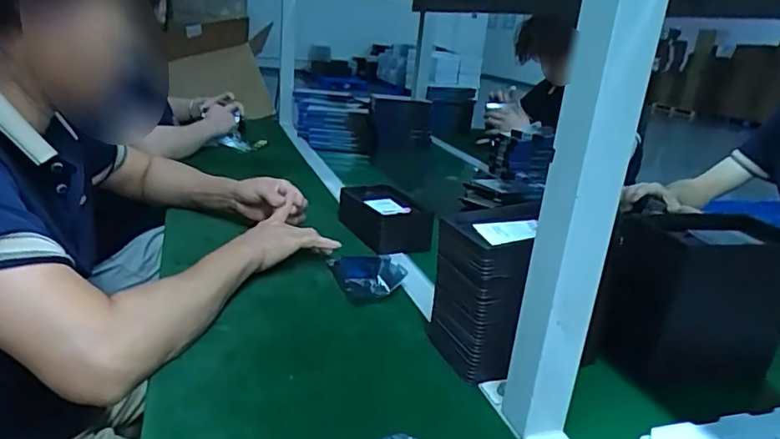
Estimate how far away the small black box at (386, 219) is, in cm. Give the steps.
Edges: (338, 218), (434, 218)
Physical span ≈ 15.2 cm
Span in pixels = 434 - 338 = 96 px
Focal length ≈ 550 px
Distance = focal length · physical span / span in pixels = 550 · 15.2 / 96 = 87.1 cm
